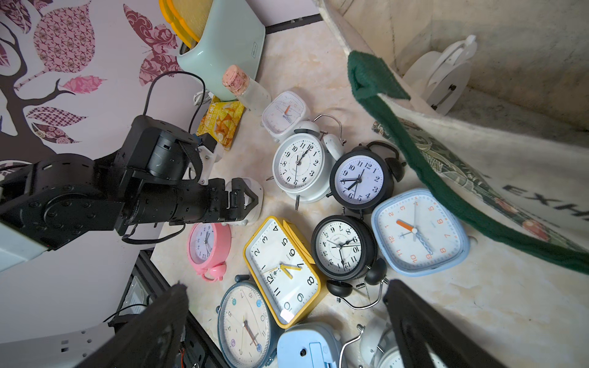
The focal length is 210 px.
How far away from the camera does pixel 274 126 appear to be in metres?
0.436

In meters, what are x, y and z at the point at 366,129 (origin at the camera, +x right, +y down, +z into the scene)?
(0.140, -0.079, 0.363)

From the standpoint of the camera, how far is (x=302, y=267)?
1.074 ft

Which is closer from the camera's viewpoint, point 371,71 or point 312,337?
point 371,71

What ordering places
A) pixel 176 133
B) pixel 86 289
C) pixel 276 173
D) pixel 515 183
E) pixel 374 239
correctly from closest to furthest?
pixel 515 183 → pixel 176 133 → pixel 374 239 → pixel 276 173 → pixel 86 289

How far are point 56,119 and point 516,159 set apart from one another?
0.743 m

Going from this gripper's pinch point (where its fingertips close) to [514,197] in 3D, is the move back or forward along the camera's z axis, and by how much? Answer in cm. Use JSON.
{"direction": "forward", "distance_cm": 3.7}

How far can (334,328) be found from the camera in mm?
307

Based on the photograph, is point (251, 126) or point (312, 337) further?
point (251, 126)

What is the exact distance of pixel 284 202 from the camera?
416 mm

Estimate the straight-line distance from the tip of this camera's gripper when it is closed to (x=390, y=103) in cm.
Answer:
11.7

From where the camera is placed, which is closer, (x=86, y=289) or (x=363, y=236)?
(x=363, y=236)

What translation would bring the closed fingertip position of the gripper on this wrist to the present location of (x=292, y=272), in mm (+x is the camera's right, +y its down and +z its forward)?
(8, 94, 239)

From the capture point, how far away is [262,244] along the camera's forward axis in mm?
382

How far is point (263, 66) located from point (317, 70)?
186mm

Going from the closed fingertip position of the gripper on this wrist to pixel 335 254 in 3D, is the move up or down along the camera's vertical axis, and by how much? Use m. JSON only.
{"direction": "down", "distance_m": 0.055}

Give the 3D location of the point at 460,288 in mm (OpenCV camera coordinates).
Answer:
(207, 124, 246)

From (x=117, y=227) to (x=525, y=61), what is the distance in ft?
1.666

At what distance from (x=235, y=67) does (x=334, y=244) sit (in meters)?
0.376

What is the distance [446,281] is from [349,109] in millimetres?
288

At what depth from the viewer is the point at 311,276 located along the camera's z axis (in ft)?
1.038

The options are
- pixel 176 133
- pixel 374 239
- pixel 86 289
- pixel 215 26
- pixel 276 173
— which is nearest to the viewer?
pixel 176 133

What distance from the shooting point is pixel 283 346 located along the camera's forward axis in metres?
0.300

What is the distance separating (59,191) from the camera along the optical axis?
19.3 centimetres

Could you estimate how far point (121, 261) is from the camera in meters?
0.635

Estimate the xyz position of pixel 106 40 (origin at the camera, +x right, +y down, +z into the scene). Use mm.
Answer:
(-441, -312, 502)

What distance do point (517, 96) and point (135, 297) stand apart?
91.5 cm
